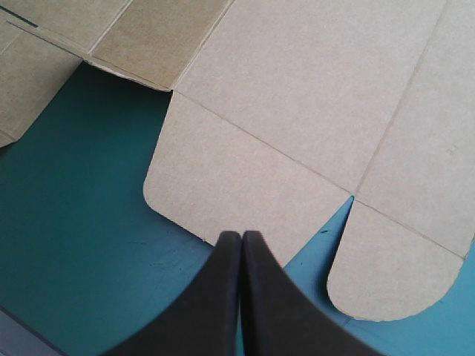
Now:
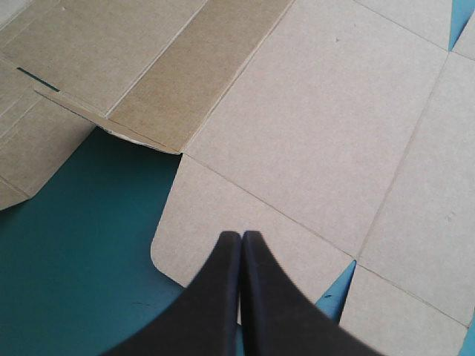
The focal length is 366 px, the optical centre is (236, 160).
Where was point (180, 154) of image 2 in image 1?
[171, 91]
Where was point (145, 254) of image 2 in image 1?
[138, 193]
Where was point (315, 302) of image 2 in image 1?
[311, 238]
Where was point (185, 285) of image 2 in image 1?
[180, 224]
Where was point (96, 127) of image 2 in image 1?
[82, 63]
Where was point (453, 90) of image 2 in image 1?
[462, 17]
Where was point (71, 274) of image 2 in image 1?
[64, 215]
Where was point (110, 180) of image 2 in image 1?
[99, 120]
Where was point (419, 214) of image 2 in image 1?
[420, 148]
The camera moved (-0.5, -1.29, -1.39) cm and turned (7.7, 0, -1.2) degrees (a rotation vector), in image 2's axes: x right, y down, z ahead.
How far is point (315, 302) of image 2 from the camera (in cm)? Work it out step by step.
Match in image 1: (311, 238)
Lens distortion: small
Without the rotation = (311, 238) rotated by (-7.7, 0, 1.2) degrees = (312, 293)
Shift in y = 293 − 302 = -9 px, too small to triangulate
Estimated depth ≈ 31.2 cm
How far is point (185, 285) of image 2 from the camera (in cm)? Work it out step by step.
Match in image 1: (180, 224)
Lens distortion: small
Without the rotation = (180, 224) rotated by (-7.7, 0, 1.2) degrees = (176, 275)
Shift in y = 275 − 285 = -10 px
Pixels from centre = 275 − 160 = 115 px
Depth = (focal length × move down − pixels from centre × move ahead) / shift = (366 × (-1.29) − 115 × (-1.39)) / (-10) = (-472.14 − (-159.85)) / (-10) = -312.29 / (-10) = 31.2 cm
